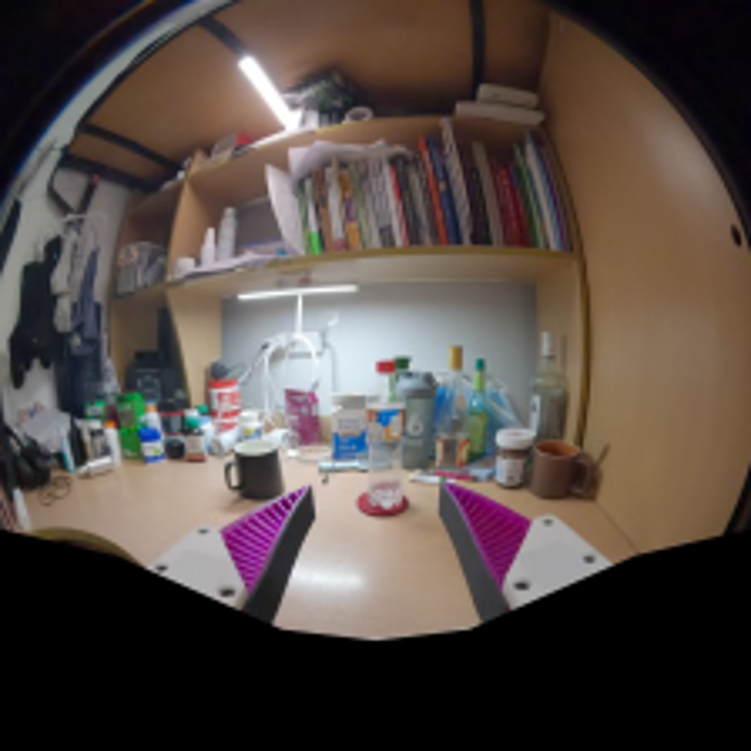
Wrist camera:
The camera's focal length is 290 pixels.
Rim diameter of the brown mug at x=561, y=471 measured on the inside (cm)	9
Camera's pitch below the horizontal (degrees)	6
